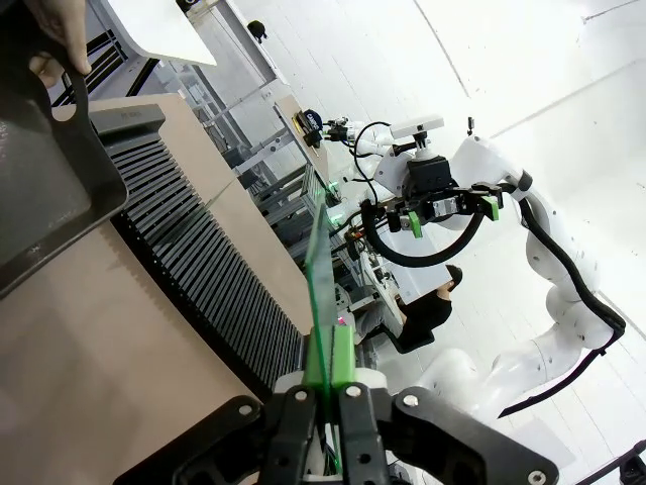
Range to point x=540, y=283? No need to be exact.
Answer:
3.4 metres
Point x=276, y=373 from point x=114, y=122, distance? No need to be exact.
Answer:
0.4 metres
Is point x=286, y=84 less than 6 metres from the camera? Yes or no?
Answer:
yes
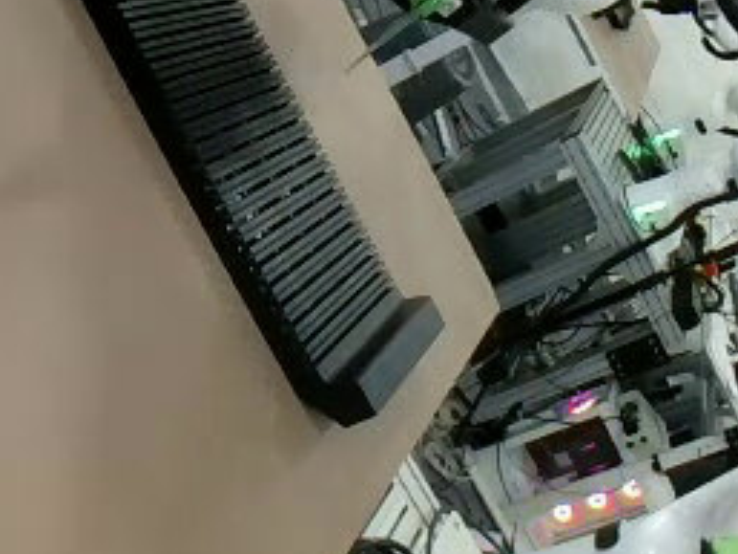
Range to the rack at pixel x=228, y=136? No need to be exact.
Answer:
0.7 metres
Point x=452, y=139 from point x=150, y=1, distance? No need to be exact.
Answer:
2.6 metres
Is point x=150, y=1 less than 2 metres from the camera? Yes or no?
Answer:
yes
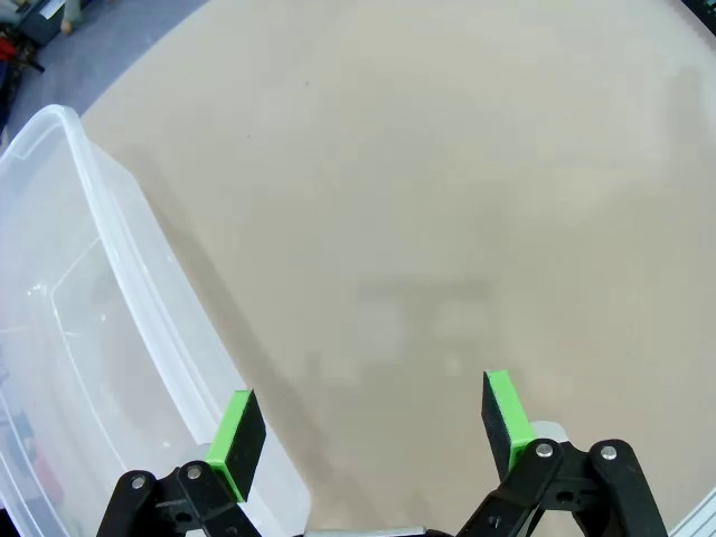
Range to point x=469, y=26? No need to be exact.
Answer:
0.3 metres
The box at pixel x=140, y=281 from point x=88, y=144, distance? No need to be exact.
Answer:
0.1 metres
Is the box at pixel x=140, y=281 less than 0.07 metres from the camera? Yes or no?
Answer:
no
